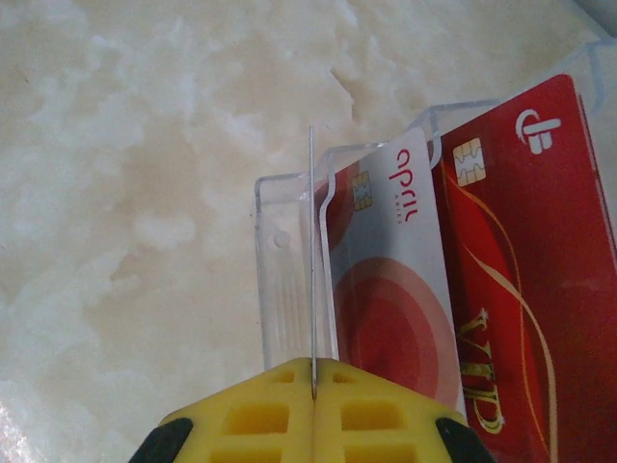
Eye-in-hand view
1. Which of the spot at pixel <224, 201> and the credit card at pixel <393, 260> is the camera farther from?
Probably the spot at pixel <224, 201>.
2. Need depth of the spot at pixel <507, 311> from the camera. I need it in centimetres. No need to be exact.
Looks like 9 centimetres.
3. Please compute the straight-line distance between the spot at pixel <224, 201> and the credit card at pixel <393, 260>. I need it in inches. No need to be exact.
About 4 inches.
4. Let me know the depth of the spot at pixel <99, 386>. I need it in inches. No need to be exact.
6 inches.
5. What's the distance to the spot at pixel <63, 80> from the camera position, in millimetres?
Approximately 176 millimetres.
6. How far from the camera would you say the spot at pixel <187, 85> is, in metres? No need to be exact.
It's about 0.18 metres away.
